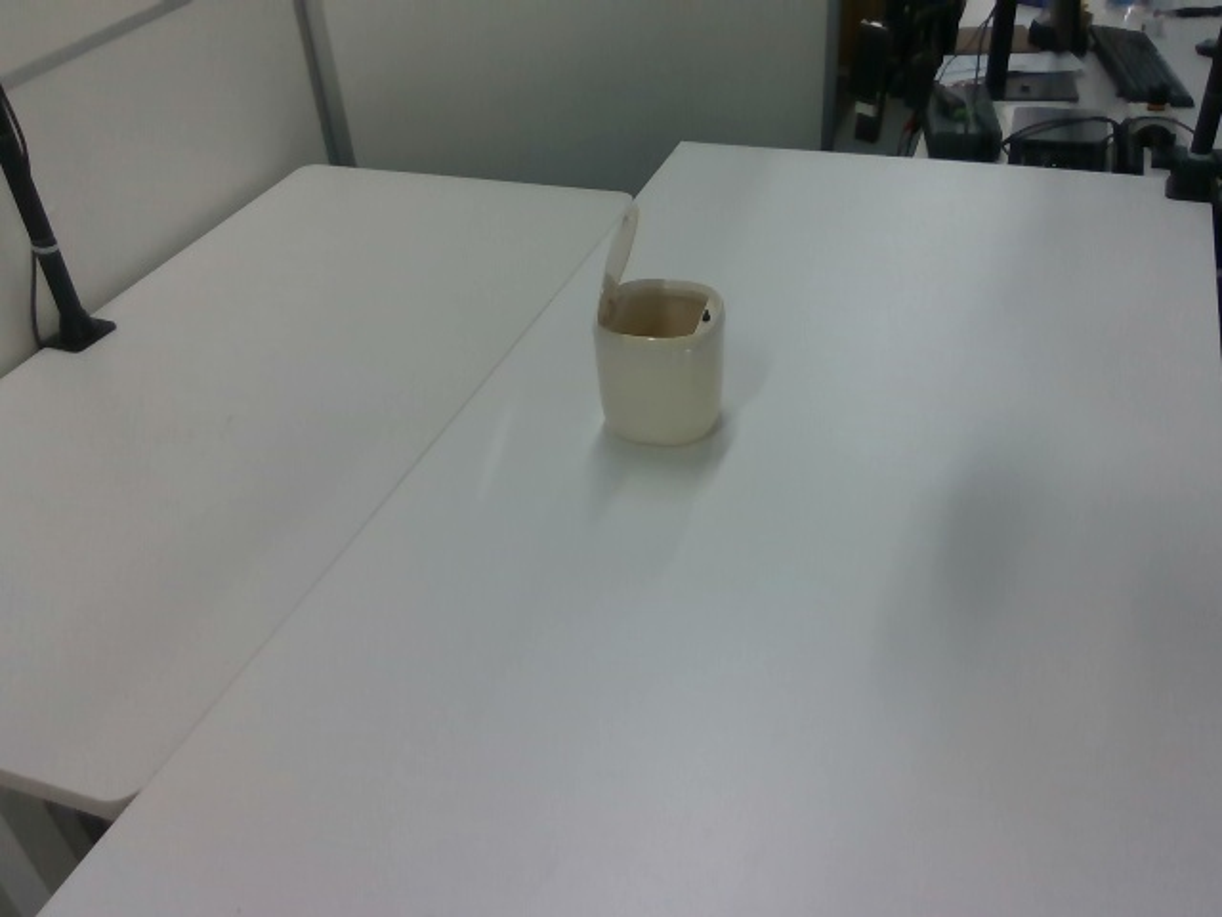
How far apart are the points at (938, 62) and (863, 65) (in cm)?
12.1
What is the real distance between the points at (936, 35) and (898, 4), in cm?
6.3
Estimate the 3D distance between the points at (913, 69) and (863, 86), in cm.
11.7
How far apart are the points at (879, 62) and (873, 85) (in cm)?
1.9
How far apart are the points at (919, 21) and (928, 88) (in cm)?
9.0
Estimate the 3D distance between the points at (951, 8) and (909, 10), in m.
0.09
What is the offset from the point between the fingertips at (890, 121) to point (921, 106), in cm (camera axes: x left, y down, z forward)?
-3.3, -2.0, 2.2
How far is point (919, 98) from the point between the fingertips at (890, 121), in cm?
4.5
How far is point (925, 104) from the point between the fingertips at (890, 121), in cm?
4.5
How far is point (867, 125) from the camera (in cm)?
99.1
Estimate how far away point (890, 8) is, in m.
0.95
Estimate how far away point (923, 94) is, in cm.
105.3
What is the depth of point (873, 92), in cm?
95.6
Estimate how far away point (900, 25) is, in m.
0.95
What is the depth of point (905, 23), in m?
0.95
